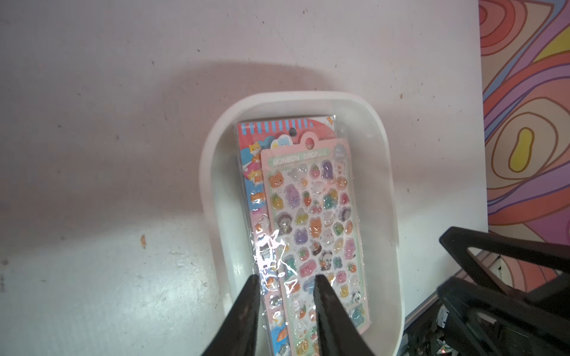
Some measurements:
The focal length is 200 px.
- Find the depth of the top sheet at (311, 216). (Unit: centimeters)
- 18.0 cm
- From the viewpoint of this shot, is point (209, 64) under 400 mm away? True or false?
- true
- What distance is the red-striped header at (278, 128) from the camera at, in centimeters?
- 15.8 cm
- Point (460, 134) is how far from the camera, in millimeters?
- 395 mm
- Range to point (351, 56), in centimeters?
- 24.9 cm
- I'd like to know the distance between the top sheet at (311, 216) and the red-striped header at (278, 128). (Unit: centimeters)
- 7.9 cm
